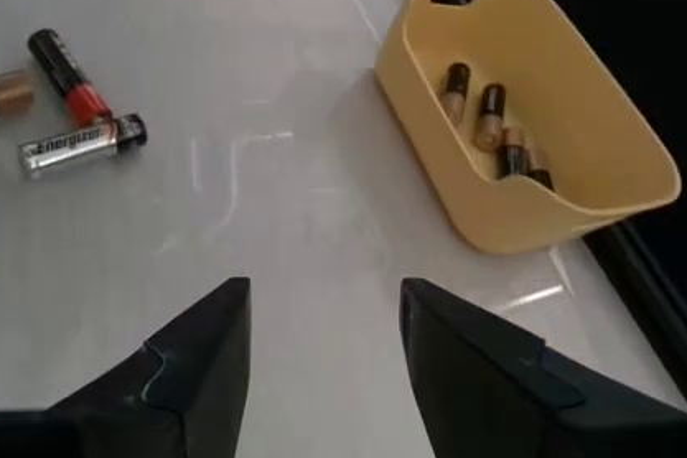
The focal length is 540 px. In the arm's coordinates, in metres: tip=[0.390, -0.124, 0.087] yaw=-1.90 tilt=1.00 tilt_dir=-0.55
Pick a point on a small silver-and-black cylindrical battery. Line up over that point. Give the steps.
Small silver-and-black cylindrical battery: pixel (460, 68)
Spot straight below the gripper: (215, 409)
Offset right in the image ≈ 0.130 m
Offset up in the image ≈ 0.200 m
Image right, in the arm's axes = (cos(yaw), sin(yaw)) = (cos(-1.90), sin(-1.90)) = (-0.323, -0.946)
Image up, in the arm's axes = (-sin(yaw), cos(yaw)) = (0.946, -0.323)
Move = offset right * image right + offset up * image up = 0.130 * (-0.323, -0.946) + 0.200 * (0.946, -0.323) = (0.147, -0.188) m
Target = tip + move = (0.390, -0.124) + (0.147, -0.188) = (0.537, -0.312) m
Length of the move = sqrt(0.147^2 + (-0.188)^2) = 0.239 m
Already lined up (within 0.02 m)? 0.239 >= 0.02, so no
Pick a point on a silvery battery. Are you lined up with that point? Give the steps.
Silvery battery: pixel (94, 142)
Spot straight below the gripper: (215, 409)
Offset right in the image ≈ -0.058 m
Offset up in the image ≈ 0.092 m
Image right, in the arm's axes = (cos(yaw), sin(yaw)) = (cos(-1.90), sin(-1.90)) = (-0.323, -0.946)
Image up, in the arm's axes = (-sin(yaw), cos(yaw)) = (0.946, -0.323)
Move = offset right * image right + offset up * image up = -0.058 * (-0.323, -0.946) + 0.092 * (0.946, -0.323) = (0.106, 0.025) m
Target = tip + move = (0.390, -0.124) + (0.106, 0.025) = (0.496, -0.099) m
Length of the move = sqrt(0.106^2 + 0.025^2) = 0.109 m
Lined up (within 0.02 m)? 0.109 >= 0.02, so no
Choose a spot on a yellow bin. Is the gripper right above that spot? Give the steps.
Yellow bin: pixel (508, 33)
Spot straight below the gripper: (215, 409)
Offset right in the image ≈ 0.155 m
Offset up in the image ≈ 0.219 m
Image right, in the arm's axes = (cos(yaw), sin(yaw)) = (cos(-1.90), sin(-1.90)) = (-0.323, -0.946)
Image up, in the arm's axes = (-sin(yaw), cos(yaw)) = (0.946, -0.323)
Move = offset right * image right + offset up * image up = 0.155 * (-0.323, -0.946) + 0.219 * (0.946, -0.323) = (0.157, -0.217) m
Target = tip + move = (0.390, -0.124) + (0.157, -0.217) = (0.547, -0.341) m
Length of the move = sqrt(0.157^2 + (-0.217)^2) = 0.268 m
Lined up (within 0.02 m)? 0.268 >= 0.02, so no
